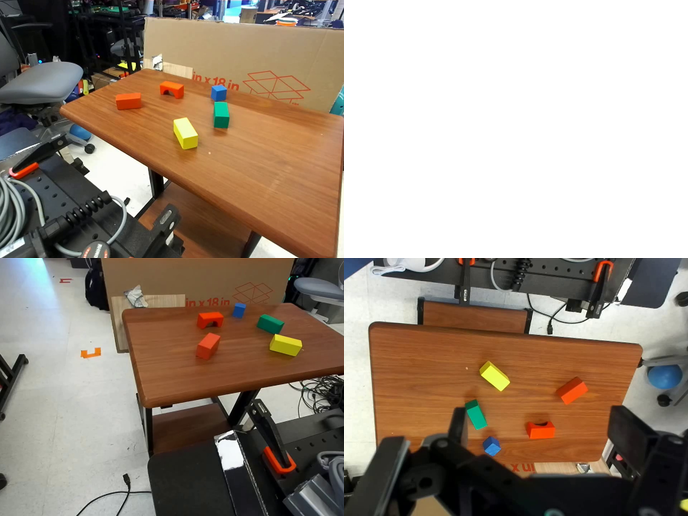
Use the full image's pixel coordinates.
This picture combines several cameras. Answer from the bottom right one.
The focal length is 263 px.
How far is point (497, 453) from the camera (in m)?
0.693
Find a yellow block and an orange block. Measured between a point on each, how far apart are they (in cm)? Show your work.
Yellow block: pixel (496, 377), depth ~ 56.0 cm
Orange block: pixel (572, 390), depth ~ 61.3 cm
Offset in the image plane ~ 18.1 cm
Depth offset = 61.3 - 56.0 = 5.3 cm
Total distance = sqrt(offset in the image plane**2 + depth offset**2) = sqrt(18.1**2 + 5.3**2) = 18.9 cm
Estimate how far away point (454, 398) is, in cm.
58.8
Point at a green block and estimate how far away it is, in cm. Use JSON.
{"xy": [477, 415], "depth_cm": 56.8}
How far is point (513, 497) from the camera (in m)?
0.075
